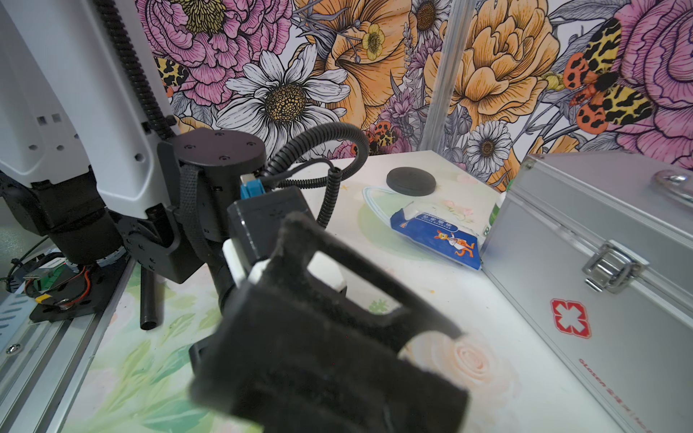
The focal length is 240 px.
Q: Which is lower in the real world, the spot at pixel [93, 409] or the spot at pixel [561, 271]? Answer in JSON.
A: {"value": "spot at pixel [93, 409]"}
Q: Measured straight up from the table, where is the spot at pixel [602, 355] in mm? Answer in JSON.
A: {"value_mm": 44}
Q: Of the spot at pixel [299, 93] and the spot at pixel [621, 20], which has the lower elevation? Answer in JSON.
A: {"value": "spot at pixel [299, 93]"}
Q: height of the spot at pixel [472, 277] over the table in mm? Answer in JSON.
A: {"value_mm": 0}
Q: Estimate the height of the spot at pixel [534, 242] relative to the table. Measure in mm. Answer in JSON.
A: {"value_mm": 88}
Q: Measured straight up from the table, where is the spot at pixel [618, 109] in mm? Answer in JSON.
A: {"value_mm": 186}
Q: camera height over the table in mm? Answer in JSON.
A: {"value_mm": 259}
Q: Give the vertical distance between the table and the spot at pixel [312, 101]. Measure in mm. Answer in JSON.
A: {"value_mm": 124}
